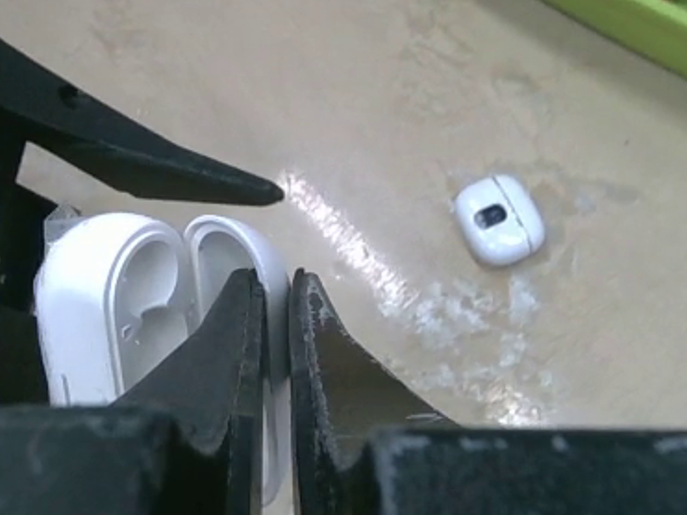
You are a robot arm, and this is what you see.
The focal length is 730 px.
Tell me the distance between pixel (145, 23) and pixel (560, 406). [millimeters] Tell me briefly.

~404 millimeters

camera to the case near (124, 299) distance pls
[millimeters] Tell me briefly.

Estimated at 130 millimeters.

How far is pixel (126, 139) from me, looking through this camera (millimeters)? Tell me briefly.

It's roughly 239 millimeters from the lens.

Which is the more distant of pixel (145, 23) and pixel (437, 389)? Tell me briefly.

Farther: pixel (145, 23)

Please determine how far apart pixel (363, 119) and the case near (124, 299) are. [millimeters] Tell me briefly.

Looks like 385 millimeters.

